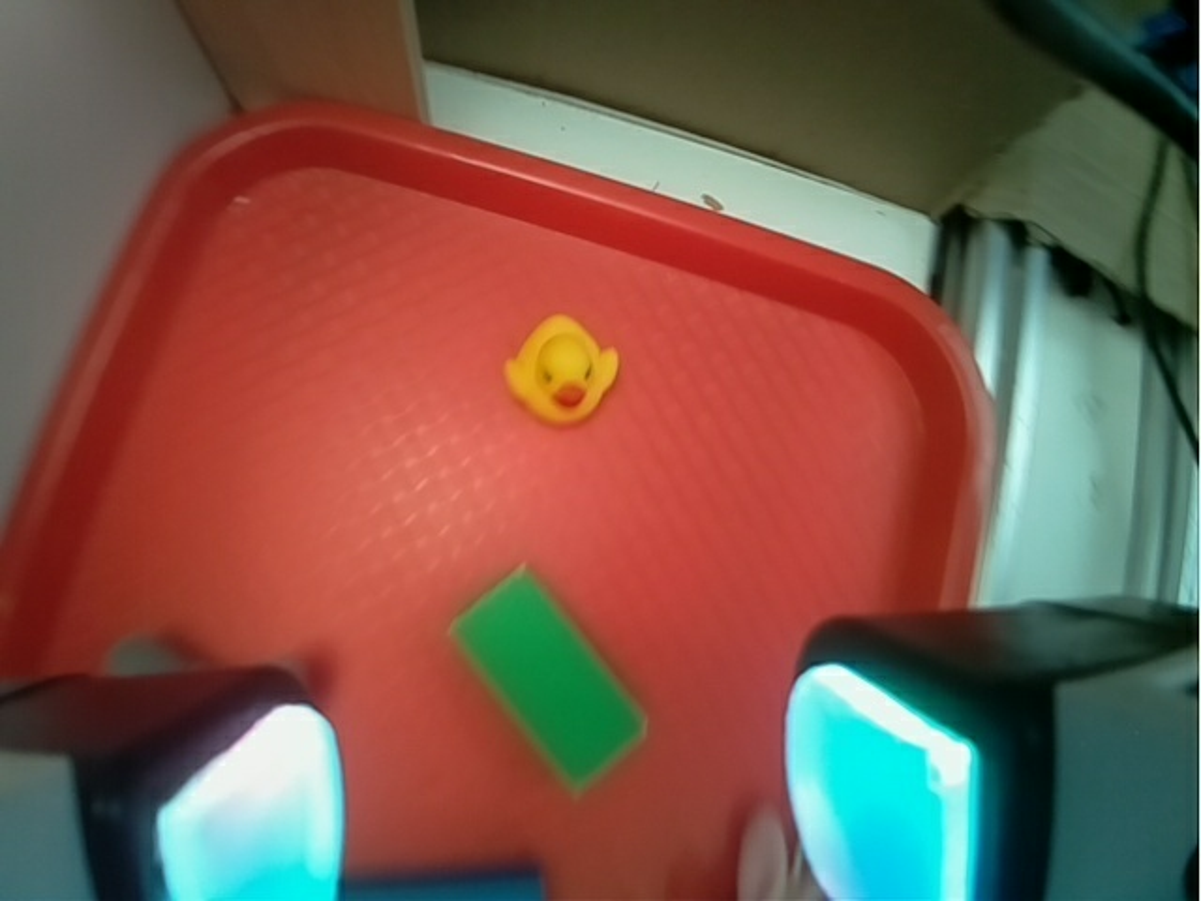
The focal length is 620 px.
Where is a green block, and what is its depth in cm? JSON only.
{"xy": [535, 661], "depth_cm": 19.1}
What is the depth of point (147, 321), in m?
0.193
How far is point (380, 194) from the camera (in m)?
0.212
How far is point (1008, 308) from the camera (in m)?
0.229
